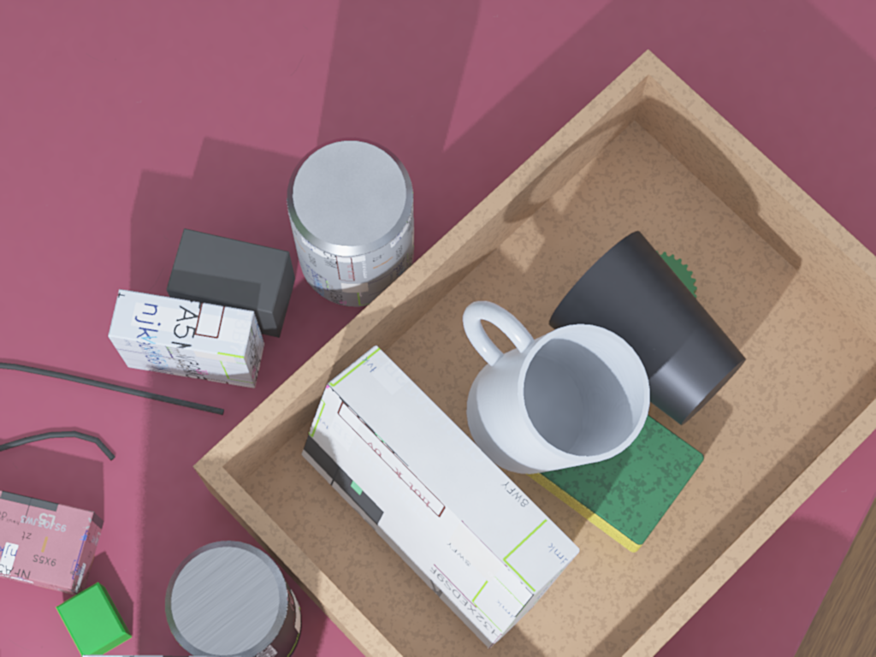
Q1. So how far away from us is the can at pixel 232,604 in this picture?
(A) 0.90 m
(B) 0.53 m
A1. (A) 0.90 m

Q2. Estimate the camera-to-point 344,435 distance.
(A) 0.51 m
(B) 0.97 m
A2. (B) 0.97 m

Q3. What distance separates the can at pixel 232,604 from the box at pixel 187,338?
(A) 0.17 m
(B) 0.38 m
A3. (A) 0.17 m

